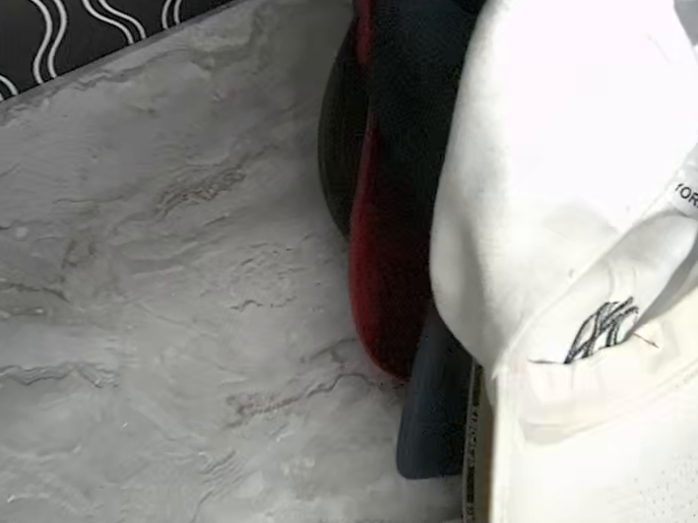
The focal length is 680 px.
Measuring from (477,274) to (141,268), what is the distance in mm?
212

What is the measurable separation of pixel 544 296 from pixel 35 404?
0.804 feet

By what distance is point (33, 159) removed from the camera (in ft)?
1.22

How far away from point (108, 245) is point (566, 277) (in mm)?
251

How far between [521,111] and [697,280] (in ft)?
0.39

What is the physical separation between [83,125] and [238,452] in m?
0.19

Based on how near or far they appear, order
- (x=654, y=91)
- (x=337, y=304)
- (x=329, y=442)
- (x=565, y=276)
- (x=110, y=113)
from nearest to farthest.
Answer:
1. (x=565, y=276)
2. (x=654, y=91)
3. (x=329, y=442)
4. (x=337, y=304)
5. (x=110, y=113)

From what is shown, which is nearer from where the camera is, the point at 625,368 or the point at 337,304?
the point at 625,368

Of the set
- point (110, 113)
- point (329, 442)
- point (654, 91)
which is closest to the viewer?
point (654, 91)

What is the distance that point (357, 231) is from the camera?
0.921 feet

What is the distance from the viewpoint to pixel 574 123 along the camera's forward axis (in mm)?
198

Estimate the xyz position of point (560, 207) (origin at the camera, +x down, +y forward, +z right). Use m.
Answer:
(-0.015, 0.191, 0.061)

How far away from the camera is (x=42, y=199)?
1.192 ft

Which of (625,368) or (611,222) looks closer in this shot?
(611,222)

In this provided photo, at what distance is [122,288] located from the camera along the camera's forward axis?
1.139 feet

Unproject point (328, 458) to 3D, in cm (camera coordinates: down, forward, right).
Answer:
(8.4, 32.1, -0.8)

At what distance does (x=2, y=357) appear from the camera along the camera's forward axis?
33.0 centimetres

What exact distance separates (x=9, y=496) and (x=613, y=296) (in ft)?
0.86

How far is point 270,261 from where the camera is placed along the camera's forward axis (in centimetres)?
35.8

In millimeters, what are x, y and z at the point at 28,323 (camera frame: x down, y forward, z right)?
(26, 338, -150)

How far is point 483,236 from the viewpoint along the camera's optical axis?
190 millimetres

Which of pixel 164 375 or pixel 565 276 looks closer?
pixel 565 276

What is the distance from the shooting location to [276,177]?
378mm
